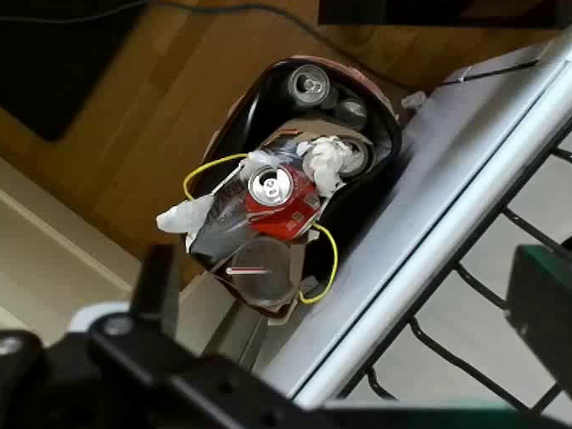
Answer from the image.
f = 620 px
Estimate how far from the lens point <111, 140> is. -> Roughly 1.52 m from the viewpoint.
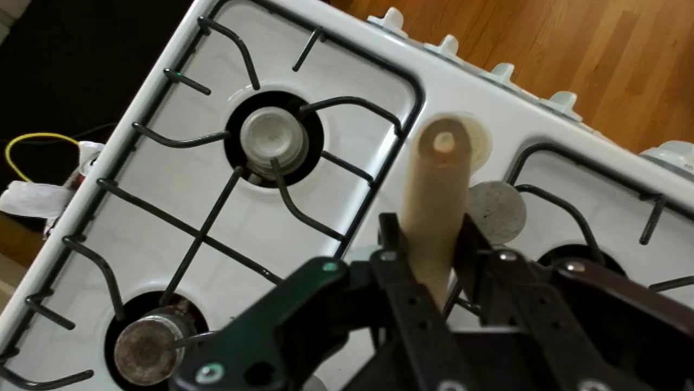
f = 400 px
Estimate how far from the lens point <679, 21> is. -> Roughly 1.39 m from the viewpoint.
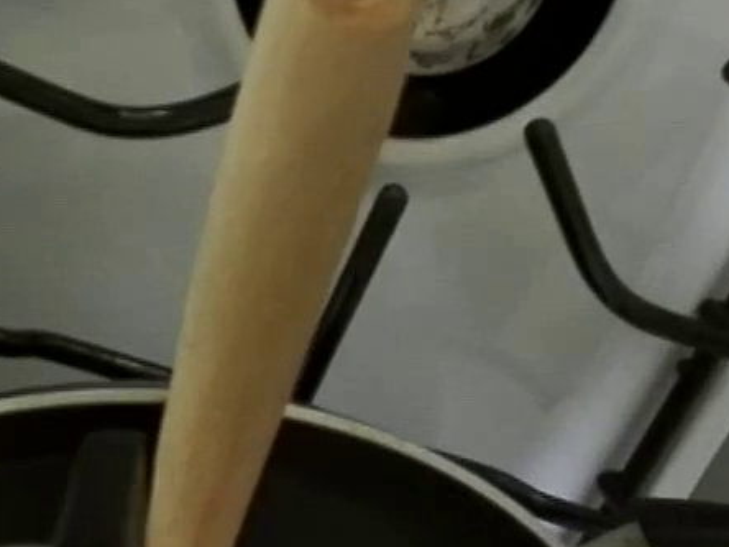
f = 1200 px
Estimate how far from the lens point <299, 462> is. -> Roughly 0.25 m from the viewpoint.
